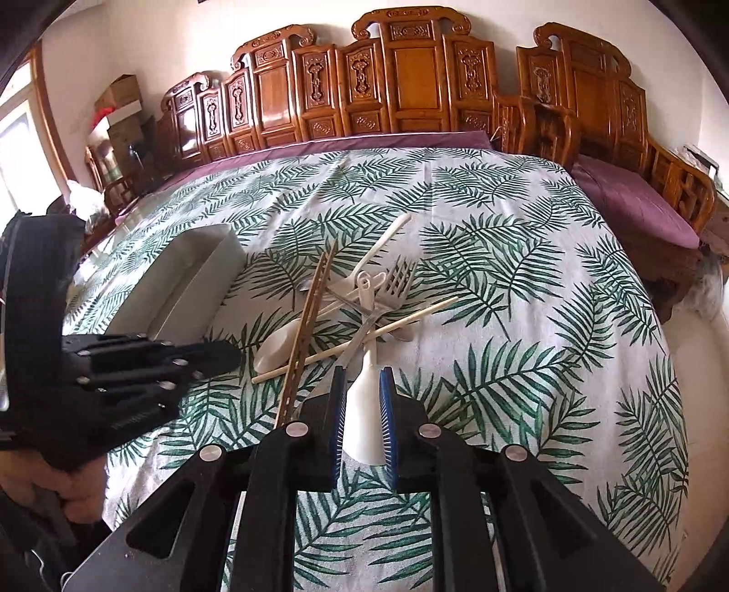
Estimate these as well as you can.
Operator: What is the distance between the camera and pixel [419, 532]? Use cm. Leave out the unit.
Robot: 13.3
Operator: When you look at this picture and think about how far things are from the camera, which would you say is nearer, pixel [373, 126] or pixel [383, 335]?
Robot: pixel [383, 335]
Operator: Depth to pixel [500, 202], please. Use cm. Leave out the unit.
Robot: 36.3
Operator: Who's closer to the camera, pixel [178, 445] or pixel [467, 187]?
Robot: pixel [178, 445]
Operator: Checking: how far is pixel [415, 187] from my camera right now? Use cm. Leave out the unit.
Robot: 41.8
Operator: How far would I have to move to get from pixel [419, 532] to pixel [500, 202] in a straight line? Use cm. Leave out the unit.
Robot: 41.4
